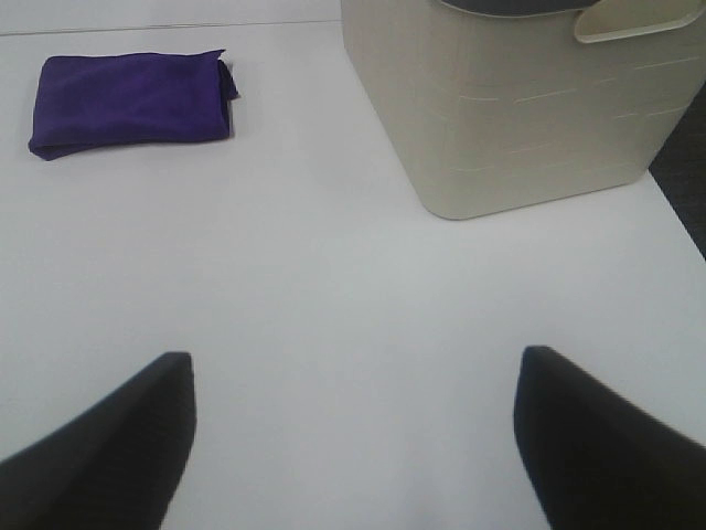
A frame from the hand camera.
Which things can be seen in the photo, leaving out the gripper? folded purple cloth, beige bin, white table
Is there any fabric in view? Yes, there is some fabric in view.
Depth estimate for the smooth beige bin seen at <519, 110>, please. 0.370m.
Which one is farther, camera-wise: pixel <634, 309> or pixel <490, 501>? Pixel <634, 309>.
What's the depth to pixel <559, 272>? 0.425m.
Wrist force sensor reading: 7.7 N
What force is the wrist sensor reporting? 7.7 N
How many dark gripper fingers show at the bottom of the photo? Two gripper fingers show there.
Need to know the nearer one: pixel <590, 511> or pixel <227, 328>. Pixel <590, 511>.
